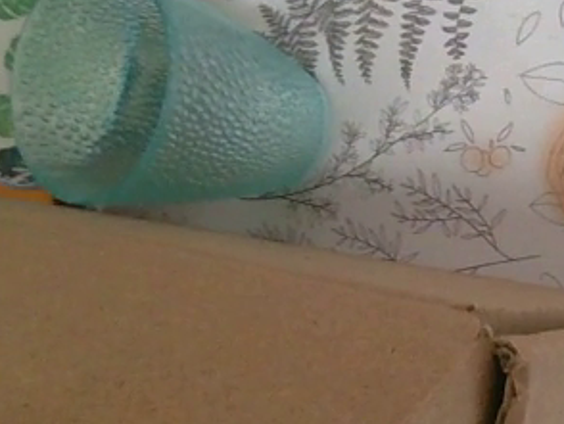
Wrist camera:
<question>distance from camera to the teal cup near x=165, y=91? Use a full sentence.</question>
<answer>The camera is separated from the teal cup near x=165, y=91 by 22.6 cm.</answer>
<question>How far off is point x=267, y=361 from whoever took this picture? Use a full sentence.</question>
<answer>The camera is separated from point x=267, y=361 by 9.8 cm.</answer>
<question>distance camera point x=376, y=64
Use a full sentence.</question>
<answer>The photo places point x=376, y=64 at a depth of 29.7 cm.</answer>
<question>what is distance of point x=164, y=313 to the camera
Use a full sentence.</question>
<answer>Point x=164, y=313 is at a depth of 11.5 cm.</answer>
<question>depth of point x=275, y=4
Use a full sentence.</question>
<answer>In camera coordinates, point x=275, y=4 has a depth of 33.1 cm.</answer>
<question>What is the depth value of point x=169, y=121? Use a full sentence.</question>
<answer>Point x=169, y=121 is at a depth of 22.9 cm.</answer>
